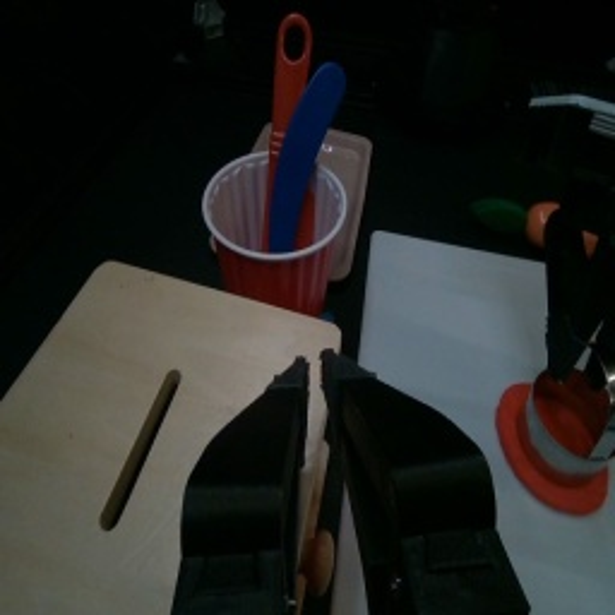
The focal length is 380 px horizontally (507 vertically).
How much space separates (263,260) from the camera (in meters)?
0.22

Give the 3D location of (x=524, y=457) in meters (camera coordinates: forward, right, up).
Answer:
(0.261, 0.153, -0.078)

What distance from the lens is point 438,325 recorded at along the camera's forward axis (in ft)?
1.07

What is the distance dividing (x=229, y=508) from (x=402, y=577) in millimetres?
34

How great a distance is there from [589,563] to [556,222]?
162mm

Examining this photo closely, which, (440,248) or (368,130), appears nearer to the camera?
(440,248)

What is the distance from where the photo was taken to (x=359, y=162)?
456 millimetres

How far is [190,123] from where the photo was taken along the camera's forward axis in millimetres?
505

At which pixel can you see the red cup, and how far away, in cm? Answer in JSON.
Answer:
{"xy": [279, 282], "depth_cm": 23.3}

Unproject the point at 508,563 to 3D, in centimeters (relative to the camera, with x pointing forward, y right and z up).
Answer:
(6.7, 3.6, -3.5)

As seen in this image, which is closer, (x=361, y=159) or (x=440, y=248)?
(x=440, y=248)

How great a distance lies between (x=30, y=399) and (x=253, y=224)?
0.581 feet

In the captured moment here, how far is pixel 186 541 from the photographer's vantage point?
2.73 inches

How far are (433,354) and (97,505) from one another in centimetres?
25.2

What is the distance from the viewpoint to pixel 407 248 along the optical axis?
14.80 inches

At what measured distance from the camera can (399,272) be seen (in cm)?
35.9

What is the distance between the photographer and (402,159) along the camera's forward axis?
1.517ft

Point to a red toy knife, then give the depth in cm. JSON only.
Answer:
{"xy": [289, 73], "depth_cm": 25.9}

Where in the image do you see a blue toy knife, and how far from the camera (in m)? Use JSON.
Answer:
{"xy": [313, 145], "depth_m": 0.269}

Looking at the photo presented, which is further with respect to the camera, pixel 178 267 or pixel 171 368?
pixel 178 267
